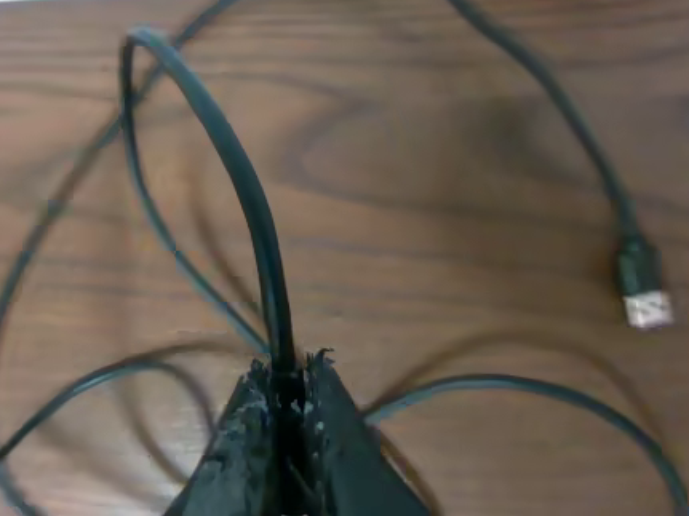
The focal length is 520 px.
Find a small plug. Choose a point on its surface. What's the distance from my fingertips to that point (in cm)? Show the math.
Where the fingertips would meet: at (272, 420), depth ≈ 9.5 cm
Small plug: at (638, 270), depth ≈ 19.5 cm
Forward = object depth - fingertip depth = 19.5 - 9.5 = 10.0 cm
Right of the fingertips ≈ 13.9 cm
Down from the fingertips ≈ -1.9 cm
Straight-line distance = √(forward² + right² + down²) = √(10.0² + 13.9² + (-1.9)²) = 17.2 cm
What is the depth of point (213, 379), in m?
0.220
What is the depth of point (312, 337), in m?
0.216
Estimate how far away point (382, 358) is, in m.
0.210
